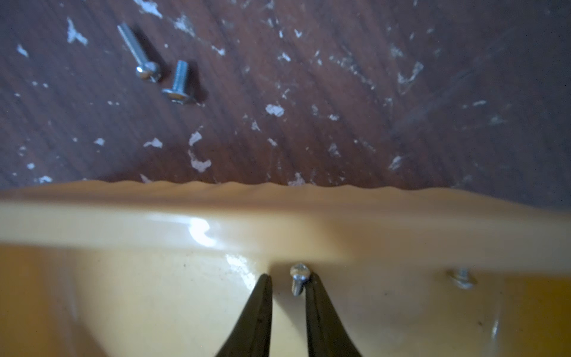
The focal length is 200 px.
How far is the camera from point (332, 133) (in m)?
0.08

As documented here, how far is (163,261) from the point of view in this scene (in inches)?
3.93

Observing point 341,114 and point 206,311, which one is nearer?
point 341,114

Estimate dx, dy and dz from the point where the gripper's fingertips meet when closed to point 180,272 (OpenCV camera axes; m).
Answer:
(-0.053, -0.005, 0.005)

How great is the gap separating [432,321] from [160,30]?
0.17 meters

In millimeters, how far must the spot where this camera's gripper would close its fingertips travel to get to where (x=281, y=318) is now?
16

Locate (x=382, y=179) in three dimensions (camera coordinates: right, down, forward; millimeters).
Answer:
(41, 1, 85)

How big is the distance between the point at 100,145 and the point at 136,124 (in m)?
0.02

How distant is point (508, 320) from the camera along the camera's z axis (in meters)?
0.09

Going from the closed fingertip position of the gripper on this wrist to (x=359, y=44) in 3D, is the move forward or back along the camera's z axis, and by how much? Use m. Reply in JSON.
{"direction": "back", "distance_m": 0.018}

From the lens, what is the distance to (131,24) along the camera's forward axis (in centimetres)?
8.5

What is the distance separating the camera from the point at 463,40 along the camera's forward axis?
7.4cm

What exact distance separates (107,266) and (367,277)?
5.11 inches

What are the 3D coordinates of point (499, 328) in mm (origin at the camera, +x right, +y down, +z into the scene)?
(95, 63, 89)

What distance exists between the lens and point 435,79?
3.03 inches

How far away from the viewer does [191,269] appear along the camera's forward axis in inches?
3.90

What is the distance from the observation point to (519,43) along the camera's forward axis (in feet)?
0.24

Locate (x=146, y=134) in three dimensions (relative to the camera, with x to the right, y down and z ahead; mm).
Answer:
(-64, -17, 92)

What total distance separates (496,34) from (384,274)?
0.317ft

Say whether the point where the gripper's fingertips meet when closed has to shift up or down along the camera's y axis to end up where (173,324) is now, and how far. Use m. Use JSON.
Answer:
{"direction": "down", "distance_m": 0.023}

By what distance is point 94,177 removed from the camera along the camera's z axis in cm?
9.8

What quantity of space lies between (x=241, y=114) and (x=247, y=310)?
72 millimetres

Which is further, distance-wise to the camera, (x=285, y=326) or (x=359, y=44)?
(x=285, y=326)

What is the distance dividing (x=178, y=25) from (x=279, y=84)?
0.05 metres
